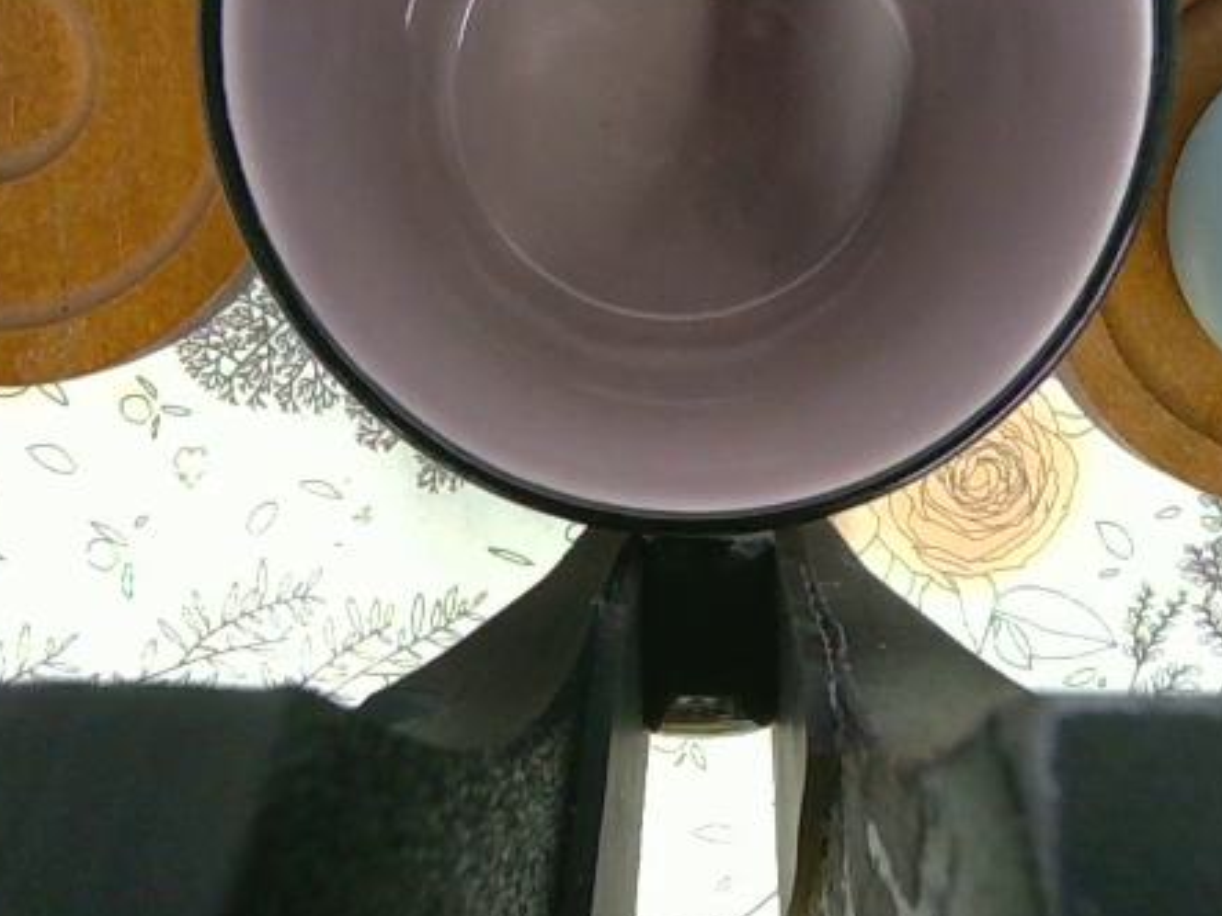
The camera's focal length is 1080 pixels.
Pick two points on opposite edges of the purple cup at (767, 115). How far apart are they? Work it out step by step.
Actual size ≈ 8.7 cm
Endpoints: (211, 115), (1165, 115)
Size in the image = 1165 - 211 = 954 px
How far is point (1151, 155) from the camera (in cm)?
10.2
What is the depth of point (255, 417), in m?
0.195
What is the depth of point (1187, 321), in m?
0.193
